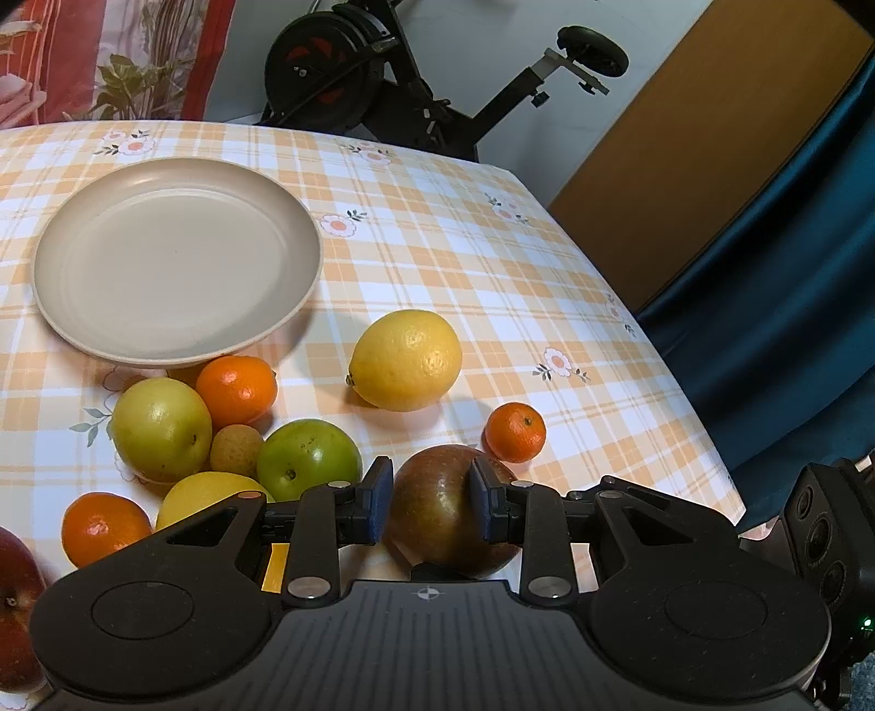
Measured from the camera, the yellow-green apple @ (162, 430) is 137 mm away.
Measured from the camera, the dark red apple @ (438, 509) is 147 mm away.
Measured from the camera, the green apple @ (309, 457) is 159 mm away.
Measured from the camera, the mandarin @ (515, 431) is 239 mm away.
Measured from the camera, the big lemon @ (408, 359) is 207 mm away.
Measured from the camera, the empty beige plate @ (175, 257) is 225 mm away.
